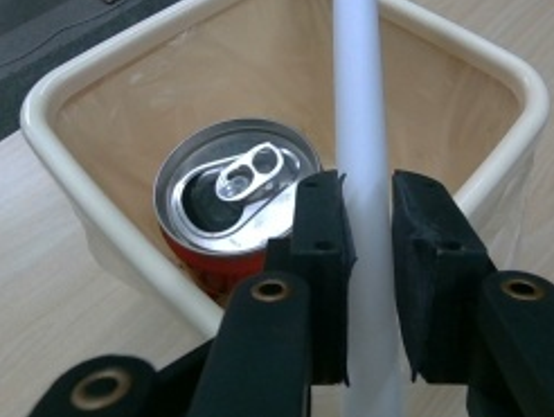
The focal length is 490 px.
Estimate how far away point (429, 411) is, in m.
0.254
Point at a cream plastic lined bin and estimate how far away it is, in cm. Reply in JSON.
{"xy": [224, 59], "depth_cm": 24.8}
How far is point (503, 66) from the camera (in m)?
0.193
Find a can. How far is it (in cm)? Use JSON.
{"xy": [235, 170], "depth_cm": 15.9}
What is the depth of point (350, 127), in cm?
11.7
